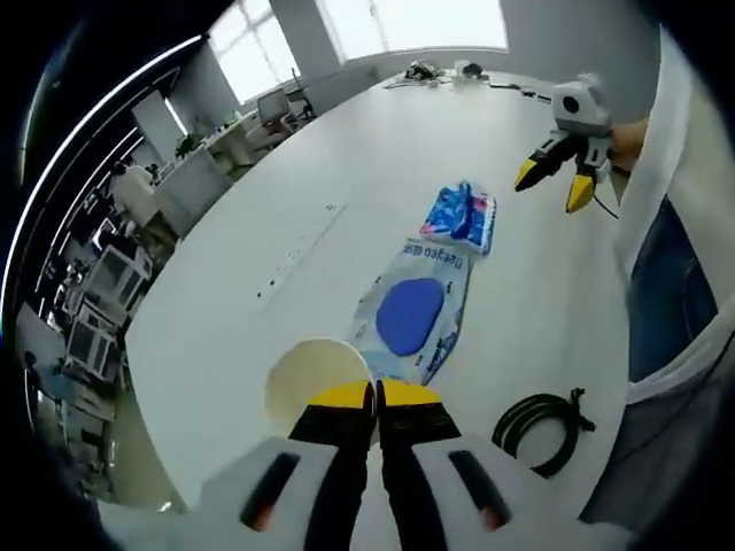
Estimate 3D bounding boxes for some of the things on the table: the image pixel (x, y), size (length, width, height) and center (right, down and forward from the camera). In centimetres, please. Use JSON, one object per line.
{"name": "wet wipes package", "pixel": [409, 321], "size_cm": [19.4, 12.7, 1.9], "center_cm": [5.9, 4.1, 30.4]}

